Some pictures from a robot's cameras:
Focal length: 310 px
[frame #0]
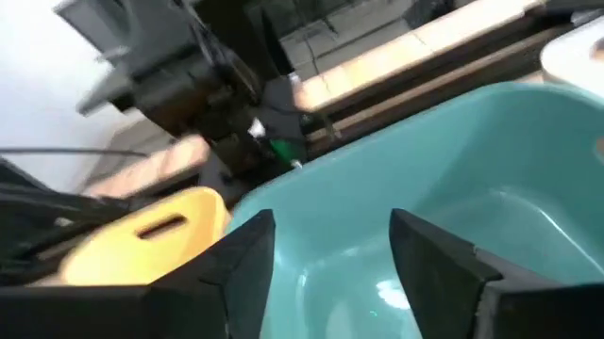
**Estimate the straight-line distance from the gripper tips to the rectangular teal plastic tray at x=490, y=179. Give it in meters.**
~0.146 m.

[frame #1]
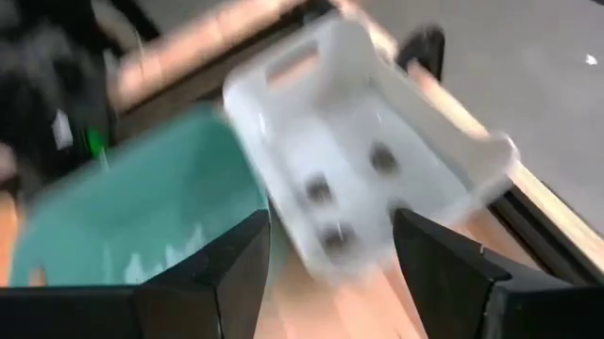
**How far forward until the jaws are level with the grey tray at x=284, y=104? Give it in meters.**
~0.206 m.

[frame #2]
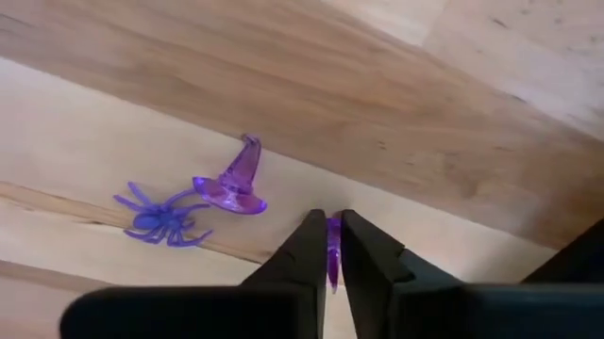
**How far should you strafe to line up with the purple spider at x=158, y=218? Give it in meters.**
Left 0.063 m.

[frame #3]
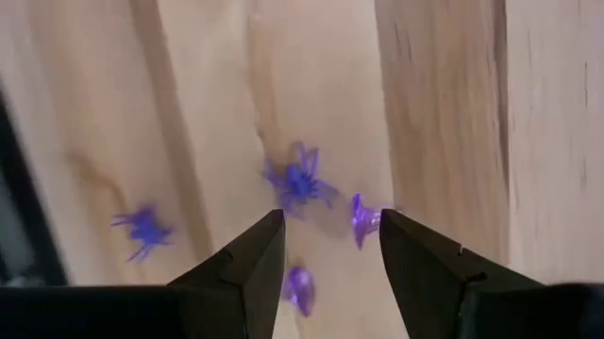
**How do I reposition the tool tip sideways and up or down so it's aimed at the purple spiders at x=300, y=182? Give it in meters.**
Left 0.014 m, up 0.004 m.

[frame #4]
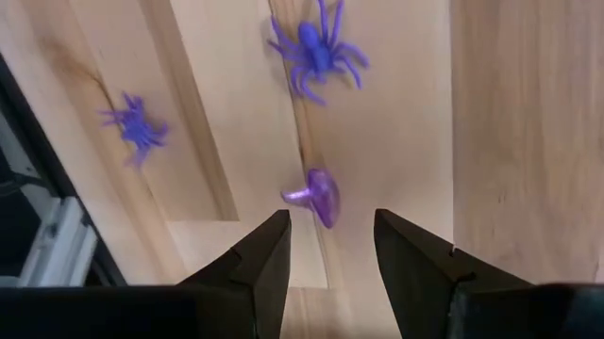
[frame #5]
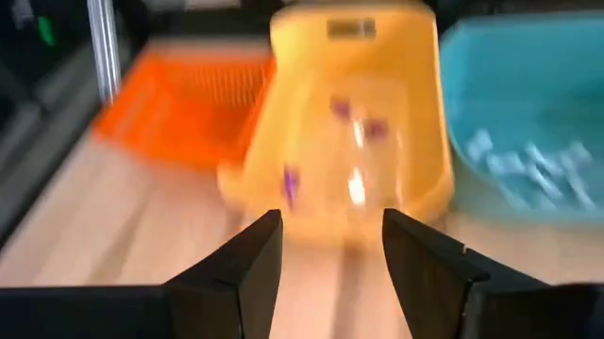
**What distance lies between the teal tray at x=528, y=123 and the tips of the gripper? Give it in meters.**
~0.250 m.

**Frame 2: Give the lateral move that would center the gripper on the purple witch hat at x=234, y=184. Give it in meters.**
Left 0.034 m.

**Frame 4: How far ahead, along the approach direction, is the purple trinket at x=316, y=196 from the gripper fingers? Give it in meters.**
~0.012 m.

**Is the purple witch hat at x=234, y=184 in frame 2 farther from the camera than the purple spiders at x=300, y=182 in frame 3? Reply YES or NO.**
NO.

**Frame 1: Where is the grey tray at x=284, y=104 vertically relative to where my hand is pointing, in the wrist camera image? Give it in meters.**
Up 0.010 m.

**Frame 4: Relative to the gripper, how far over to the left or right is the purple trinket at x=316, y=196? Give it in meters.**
Left 0.007 m.

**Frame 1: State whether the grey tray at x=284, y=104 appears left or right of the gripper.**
Left.

